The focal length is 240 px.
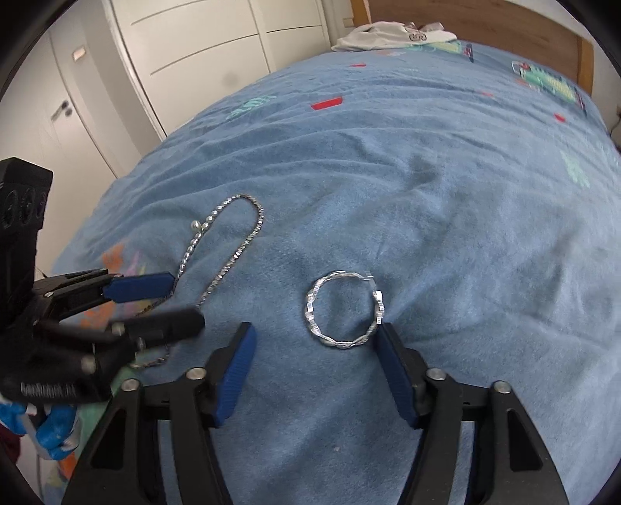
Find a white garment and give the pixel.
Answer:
[388, 35]

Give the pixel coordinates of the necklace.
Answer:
(237, 253)

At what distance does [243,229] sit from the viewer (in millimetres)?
160

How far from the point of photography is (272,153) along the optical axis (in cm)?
20.5

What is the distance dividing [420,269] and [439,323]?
0.098 feet

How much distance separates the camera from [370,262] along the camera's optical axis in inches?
4.90

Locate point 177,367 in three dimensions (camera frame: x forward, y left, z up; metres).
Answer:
(0.119, 0.084, -0.062)

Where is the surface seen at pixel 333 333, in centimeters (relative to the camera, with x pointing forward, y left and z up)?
(11.0, -0.9, -3.3)

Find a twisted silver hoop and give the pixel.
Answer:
(344, 308)

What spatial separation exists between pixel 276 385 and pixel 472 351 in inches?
3.68

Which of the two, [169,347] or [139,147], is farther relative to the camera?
[139,147]

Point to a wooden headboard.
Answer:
(504, 27)

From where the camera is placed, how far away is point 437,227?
0.126 metres

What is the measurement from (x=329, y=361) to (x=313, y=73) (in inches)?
24.61

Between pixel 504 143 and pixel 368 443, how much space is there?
0.284 meters

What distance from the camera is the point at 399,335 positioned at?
10.2cm

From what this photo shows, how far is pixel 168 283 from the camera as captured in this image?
0.149 metres

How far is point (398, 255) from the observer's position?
122mm

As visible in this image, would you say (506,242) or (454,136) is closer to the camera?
(506,242)

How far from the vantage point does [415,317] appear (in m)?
0.104

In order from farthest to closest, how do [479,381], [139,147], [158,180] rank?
[139,147], [158,180], [479,381]
